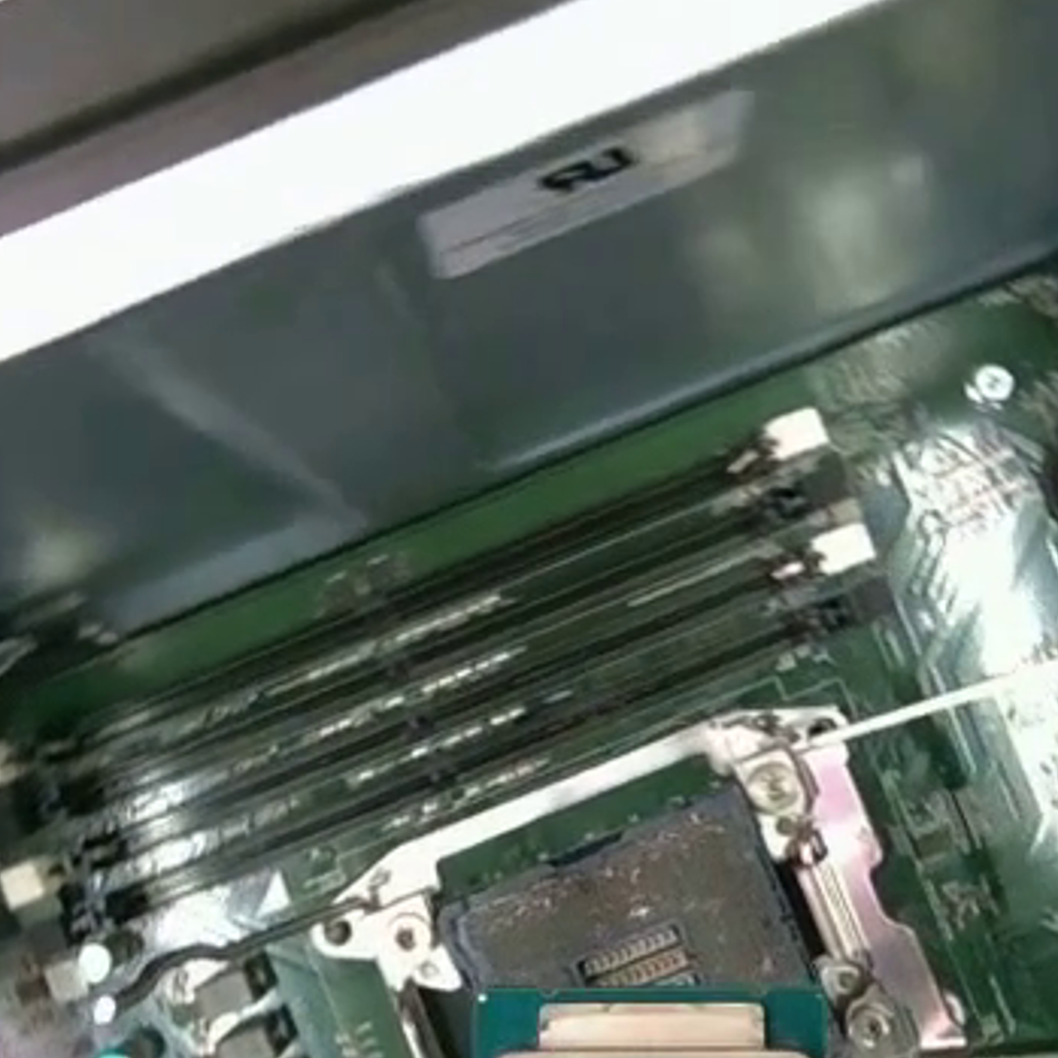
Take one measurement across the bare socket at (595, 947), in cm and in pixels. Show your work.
Physical size ≈ 5.7 cm
Edges: (478, 992), (778, 878)
Size in pixels = √((778 - 478)² + (992 - 878)²) = 321 px
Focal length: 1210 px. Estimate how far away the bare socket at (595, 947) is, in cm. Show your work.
Distance = focal length × physical size / size in pixels = 1210 × 5.7 / 321 = 21.5 cm
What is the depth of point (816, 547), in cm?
20.1
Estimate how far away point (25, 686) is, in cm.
21.6
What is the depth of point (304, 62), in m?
0.067
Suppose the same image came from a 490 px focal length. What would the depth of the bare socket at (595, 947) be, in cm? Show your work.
Distance = focal length × physical size / size in pixels = 490 × 5.7 / 321 = 8.7 cm
